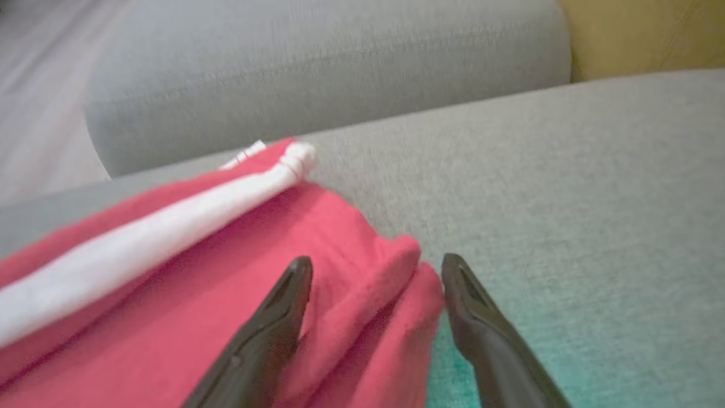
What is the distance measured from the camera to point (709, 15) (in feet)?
0.86

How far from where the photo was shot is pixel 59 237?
0.12 meters

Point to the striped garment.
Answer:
[215,317]

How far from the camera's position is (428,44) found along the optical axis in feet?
1.08

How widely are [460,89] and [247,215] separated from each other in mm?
284

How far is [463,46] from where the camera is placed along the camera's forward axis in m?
0.33

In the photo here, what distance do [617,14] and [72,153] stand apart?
118.6 cm

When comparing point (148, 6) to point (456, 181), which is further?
point (148, 6)

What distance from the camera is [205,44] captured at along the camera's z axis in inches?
13.51

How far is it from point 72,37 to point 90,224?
1.89 m

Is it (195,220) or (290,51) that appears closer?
(195,220)

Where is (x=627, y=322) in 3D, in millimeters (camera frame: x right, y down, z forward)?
(85, 38, 96)

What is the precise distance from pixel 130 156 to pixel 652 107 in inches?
18.25

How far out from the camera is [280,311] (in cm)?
8.0

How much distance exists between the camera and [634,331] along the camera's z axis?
0.306 feet

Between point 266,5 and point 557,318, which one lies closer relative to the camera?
point 557,318

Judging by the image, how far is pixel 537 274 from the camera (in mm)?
111

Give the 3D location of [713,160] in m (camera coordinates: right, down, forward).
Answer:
(0.161, -0.021, 0.139)
